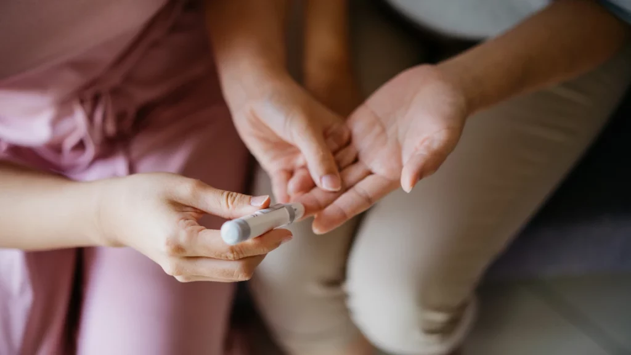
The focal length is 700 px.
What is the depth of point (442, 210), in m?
0.82
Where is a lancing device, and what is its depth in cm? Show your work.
Position in the image: (261, 222)
Edge pixels: (221, 236), (304, 207)
Size in pixels = √((304 - 221)² + (236 - 207)²) = 88 px
Physical size ≈ 8.0 cm
Distance = focal length · physical size / size in pixels = 700 · 8.0 / 88 = 63.6 cm
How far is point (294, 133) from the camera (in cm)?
80.0
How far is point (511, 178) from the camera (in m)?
0.84
